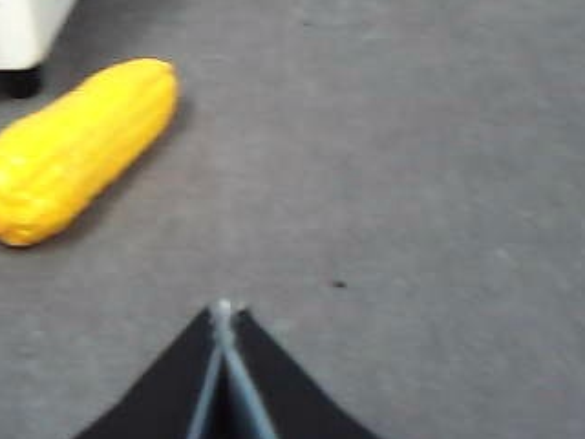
[INFO] estimated depth of the corn cob at (70, 149): 32.7 cm
[INFO] nearer of pixel (269, 88) and pixel (227, 255): pixel (227, 255)
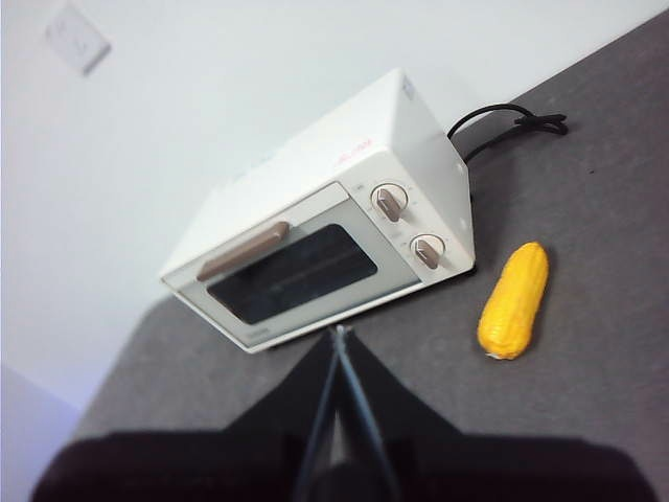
[INFO] estimated depth of the yellow fruit at (515, 301): 43.9 cm
[INFO] nearer of the oven at (314, 229) and pixel (429, 75): the oven at (314, 229)
